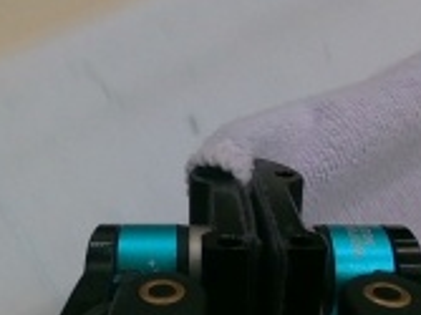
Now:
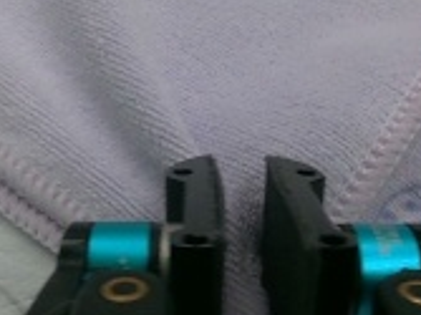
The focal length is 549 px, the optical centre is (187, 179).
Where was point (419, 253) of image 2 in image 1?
on the gripper
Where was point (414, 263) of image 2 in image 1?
on the gripper
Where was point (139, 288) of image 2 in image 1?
on the gripper
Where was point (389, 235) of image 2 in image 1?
on the gripper
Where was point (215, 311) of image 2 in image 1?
on the gripper
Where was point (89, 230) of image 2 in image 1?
on the gripper
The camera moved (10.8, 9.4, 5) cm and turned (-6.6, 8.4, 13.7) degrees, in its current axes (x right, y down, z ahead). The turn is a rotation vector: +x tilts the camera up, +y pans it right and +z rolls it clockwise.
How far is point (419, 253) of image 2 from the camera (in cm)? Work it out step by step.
In image 1: it moves with the camera, so can't triangulate
Depth ≈ 7.6 cm
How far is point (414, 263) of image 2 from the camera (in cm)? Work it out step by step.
In image 1: it moves with the camera, so can't triangulate
Depth ≈ 7.5 cm
